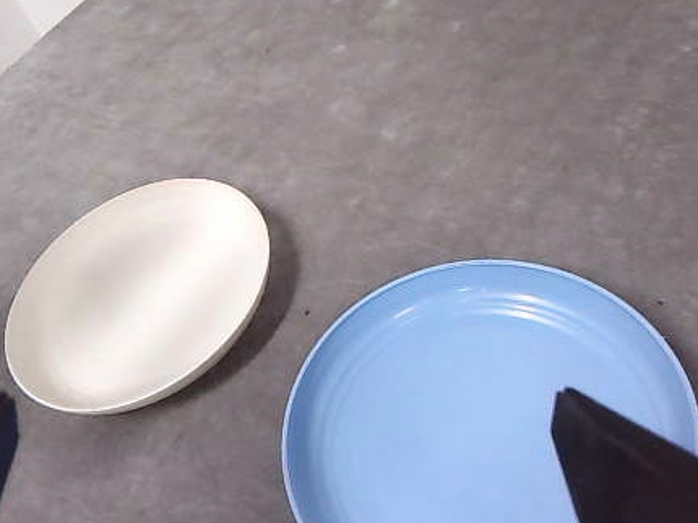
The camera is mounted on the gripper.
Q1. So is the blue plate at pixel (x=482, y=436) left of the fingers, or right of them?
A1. Hmm, right.

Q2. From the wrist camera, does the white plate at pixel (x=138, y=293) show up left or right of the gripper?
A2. For the white plate at pixel (x=138, y=293), it's left.

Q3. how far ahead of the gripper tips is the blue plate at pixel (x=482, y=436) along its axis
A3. About 21.1 centimetres, forward only.

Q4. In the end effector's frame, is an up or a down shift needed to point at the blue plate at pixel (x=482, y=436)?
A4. Go down.

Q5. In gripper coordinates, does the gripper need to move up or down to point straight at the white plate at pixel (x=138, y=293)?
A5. Shift down.

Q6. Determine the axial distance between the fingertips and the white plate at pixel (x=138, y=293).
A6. It's 38.3 centimetres.

